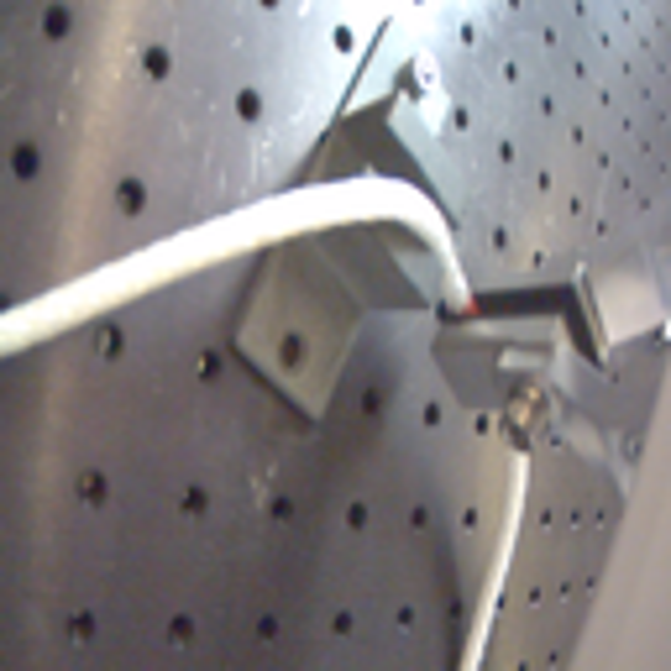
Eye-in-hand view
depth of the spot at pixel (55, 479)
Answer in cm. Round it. 10 centimeters
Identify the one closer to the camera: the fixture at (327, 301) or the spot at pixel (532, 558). the fixture at (327, 301)
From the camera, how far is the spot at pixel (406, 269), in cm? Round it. 12 centimeters
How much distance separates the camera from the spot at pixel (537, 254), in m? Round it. 0.20 meters
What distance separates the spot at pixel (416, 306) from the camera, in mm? 129 millimeters
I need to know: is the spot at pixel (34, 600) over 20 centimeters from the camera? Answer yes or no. no
